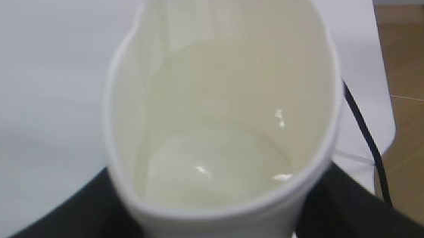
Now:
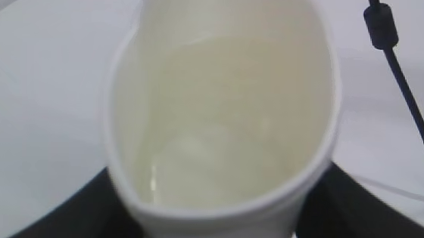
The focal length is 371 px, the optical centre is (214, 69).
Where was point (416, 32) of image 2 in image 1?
[351, 7]
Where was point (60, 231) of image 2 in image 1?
on the gripper
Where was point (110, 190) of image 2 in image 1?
on the gripper
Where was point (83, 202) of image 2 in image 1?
on the gripper
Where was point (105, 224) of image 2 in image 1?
on the gripper
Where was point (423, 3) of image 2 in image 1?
out of view
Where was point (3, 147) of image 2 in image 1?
out of view
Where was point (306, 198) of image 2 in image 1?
on the gripper
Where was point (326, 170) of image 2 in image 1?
on the gripper
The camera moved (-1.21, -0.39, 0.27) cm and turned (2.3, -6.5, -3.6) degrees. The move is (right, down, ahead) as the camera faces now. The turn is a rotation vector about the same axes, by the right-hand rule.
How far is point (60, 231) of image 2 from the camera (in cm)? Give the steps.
Match in image 1: it moves with the camera, so can't triangulate
Depth by eye ≈ 7.0 cm
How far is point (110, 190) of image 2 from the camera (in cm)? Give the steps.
Match in image 1: it moves with the camera, so can't triangulate
Depth by eye ≈ 8.7 cm
